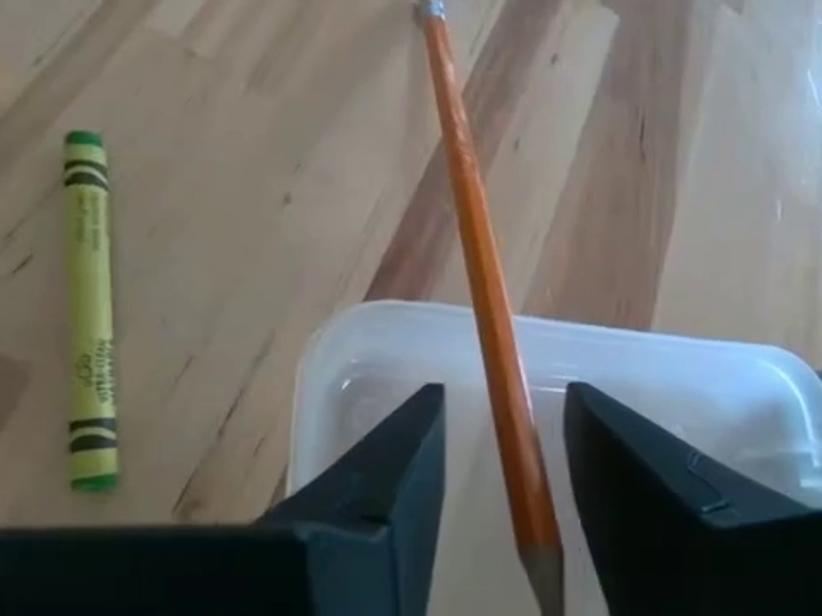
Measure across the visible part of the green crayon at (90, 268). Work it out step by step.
True size ≈ 8.2 cm
Endpoints: (88, 132), (94, 489)
Size in the image = √((94 - 88)² + (489 - 132)²) = 357 px
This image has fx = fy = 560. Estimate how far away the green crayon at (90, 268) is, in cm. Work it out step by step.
Distance from the camera = focal length · true size / size in the image = 560 · 8.2 / 357 = 12.9 cm
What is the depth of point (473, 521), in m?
0.14
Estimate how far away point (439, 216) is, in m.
0.17
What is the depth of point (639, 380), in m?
0.16
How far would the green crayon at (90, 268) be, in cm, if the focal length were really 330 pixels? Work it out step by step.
Distance from the camera = focal length · true size / size in the image = 330 · 8.2 / 357 = 7.6 cm
